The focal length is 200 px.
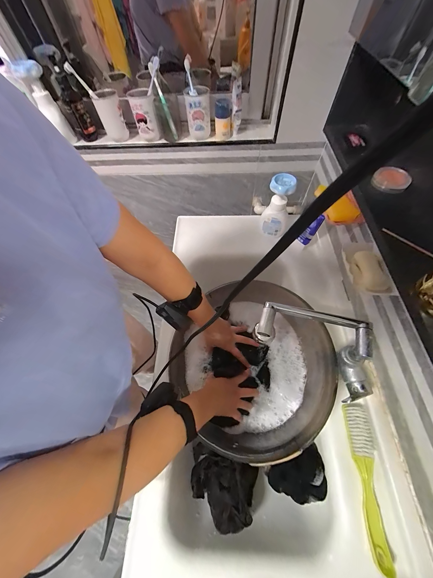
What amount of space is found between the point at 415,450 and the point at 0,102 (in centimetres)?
68.5

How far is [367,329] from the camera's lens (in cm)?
36.2

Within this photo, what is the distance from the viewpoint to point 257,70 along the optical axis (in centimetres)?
65.0

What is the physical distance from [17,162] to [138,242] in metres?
0.164

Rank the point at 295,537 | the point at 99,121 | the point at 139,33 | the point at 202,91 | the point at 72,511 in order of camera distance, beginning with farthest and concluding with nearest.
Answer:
the point at 139,33
the point at 99,121
the point at 202,91
the point at 295,537
the point at 72,511

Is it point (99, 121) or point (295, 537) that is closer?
point (295, 537)

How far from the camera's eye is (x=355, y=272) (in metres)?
0.437

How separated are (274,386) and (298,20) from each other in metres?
0.848

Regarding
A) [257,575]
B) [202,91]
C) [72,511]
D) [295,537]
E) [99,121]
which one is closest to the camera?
[72,511]

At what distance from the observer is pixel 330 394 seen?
1.308ft

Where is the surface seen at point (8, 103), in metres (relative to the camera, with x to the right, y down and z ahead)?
(-0.160, -0.143, 0.157)

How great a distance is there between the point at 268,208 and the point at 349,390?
50.4 centimetres

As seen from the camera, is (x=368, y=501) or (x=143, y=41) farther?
(x=143, y=41)

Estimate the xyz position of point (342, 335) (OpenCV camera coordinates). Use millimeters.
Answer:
(325, 118, 526)

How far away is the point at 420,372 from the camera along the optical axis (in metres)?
0.347

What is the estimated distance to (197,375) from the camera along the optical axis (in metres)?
0.518

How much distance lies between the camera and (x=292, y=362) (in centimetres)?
52.9

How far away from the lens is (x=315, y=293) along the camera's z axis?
614mm

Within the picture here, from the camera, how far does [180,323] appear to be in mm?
412

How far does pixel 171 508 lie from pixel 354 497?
1.206 ft

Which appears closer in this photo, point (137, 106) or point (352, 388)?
point (352, 388)

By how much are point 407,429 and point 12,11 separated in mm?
1261

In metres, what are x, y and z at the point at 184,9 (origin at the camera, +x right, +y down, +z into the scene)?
(-0.154, -1.355, 0.991)
